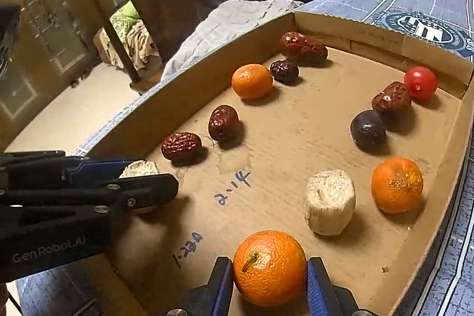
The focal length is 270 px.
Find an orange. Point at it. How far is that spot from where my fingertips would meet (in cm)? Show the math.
Where the fingertips would meet: pixel (267, 269), depth ≈ 12.9 cm
Orange: pixel (268, 261), depth ≈ 10.8 cm
Forward = object depth - fingertip depth = 10.8 - 12.9 = -2.1 cm
Right of the fingertips ≈ 0.0 cm
Down from the fingertips ≈ -0.9 cm
Straight-line distance = √(forward² + right² + down²) = √((-2.1)² + 0.0² + (-0.9)²) = 2.3 cm
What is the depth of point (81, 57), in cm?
220.3
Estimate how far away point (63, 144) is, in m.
1.560
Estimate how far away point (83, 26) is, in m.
2.047
